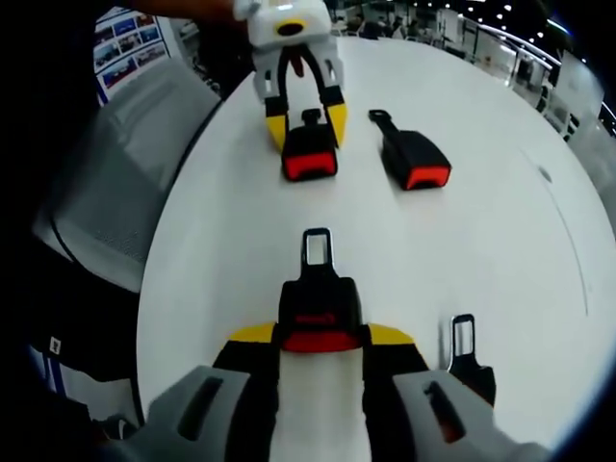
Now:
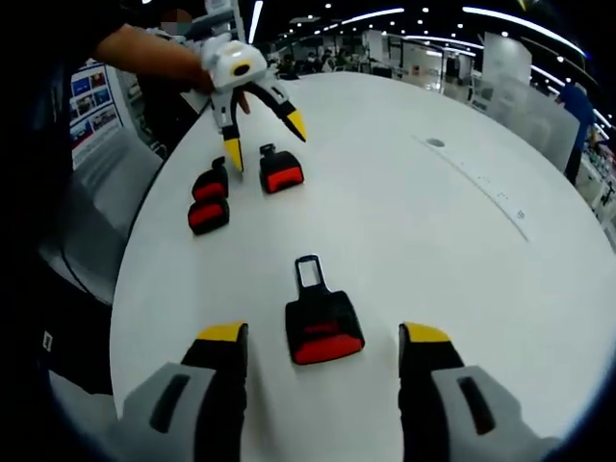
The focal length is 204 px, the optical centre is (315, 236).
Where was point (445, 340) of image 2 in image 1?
on the gripper
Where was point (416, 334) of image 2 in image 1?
on the gripper
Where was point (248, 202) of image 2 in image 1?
[370, 192]
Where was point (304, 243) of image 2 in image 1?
[451, 286]
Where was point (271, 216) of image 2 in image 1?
[409, 228]
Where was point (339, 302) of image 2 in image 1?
[487, 383]
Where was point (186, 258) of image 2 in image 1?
[267, 263]
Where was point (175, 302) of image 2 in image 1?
hidden
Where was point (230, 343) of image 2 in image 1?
on the gripper
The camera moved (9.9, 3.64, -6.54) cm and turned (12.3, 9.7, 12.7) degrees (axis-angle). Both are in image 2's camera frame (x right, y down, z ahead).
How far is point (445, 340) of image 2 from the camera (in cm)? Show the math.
In image 1: it moves with the camera, so can't triangulate
Estimated depth ≈ 7.4 cm
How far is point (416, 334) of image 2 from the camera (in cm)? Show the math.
In image 1: it moves with the camera, so can't triangulate
Estimated depth ≈ 8.3 cm
